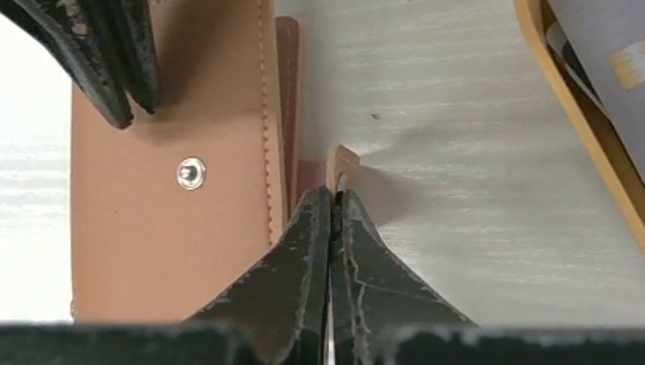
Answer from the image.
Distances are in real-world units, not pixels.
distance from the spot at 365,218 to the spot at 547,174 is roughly 6.8 cm
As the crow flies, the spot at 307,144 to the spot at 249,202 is 2.9 cm.
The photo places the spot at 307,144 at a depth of 19.5 cm.
